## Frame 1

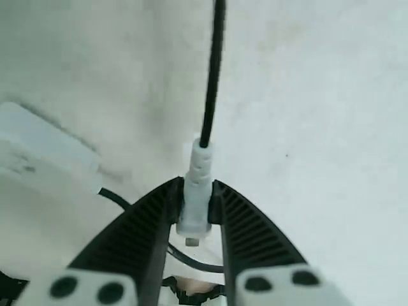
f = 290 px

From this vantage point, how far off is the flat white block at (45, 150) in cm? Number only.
13
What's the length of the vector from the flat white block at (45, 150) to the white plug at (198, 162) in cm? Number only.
7
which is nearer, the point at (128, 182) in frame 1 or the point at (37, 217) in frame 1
point at (128, 182) in frame 1
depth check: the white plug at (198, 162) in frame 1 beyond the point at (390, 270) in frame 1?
no
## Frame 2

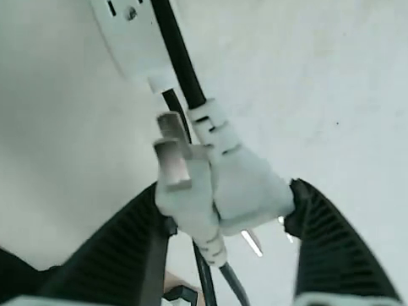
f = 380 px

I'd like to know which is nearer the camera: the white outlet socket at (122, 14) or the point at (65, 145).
white outlet socket at (122, 14)
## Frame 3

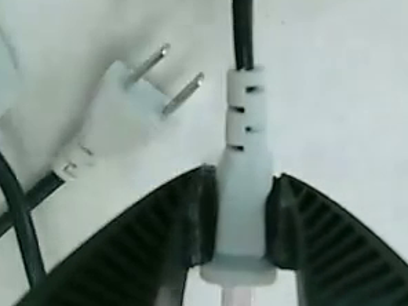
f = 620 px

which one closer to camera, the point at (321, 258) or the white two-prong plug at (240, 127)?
point at (321, 258)
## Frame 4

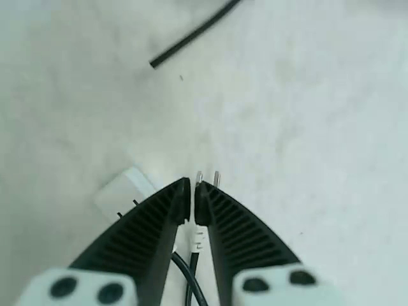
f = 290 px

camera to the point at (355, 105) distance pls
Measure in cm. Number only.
17
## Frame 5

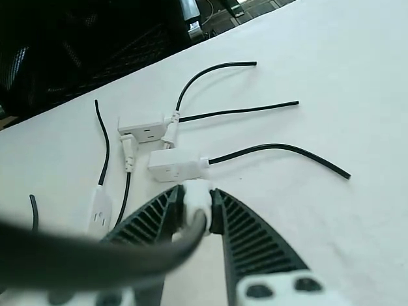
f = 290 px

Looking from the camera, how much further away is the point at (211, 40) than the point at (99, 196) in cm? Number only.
11
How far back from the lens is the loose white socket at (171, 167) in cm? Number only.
27
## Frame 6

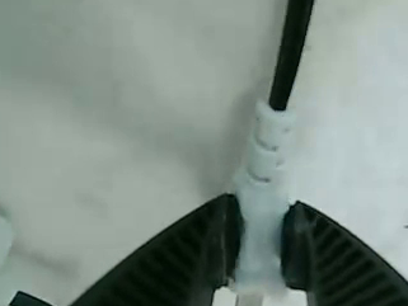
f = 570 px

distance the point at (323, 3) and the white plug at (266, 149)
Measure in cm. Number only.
3
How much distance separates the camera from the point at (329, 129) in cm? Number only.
12
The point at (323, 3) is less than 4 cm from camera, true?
no
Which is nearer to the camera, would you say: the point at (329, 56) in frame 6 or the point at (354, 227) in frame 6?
point at (329, 56) in frame 6
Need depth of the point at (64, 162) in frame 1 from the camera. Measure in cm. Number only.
13
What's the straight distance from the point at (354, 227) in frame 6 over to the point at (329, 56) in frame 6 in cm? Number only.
5
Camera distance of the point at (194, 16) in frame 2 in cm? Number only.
17
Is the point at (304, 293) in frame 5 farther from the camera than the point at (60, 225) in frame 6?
no
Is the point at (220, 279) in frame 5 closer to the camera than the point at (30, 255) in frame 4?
no
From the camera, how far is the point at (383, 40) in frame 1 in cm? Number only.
10
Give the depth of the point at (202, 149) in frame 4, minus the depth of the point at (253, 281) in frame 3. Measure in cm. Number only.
5
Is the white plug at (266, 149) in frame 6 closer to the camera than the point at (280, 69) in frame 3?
yes
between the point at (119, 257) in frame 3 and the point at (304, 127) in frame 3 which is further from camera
point at (304, 127) in frame 3
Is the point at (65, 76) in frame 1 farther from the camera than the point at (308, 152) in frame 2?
no
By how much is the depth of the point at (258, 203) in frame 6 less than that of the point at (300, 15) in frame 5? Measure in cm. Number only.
24
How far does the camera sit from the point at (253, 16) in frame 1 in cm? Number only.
10
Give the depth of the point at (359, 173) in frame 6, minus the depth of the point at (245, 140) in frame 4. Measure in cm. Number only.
-6
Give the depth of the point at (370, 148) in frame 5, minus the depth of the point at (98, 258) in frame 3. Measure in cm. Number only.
14
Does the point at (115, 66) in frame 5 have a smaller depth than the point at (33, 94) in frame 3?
no
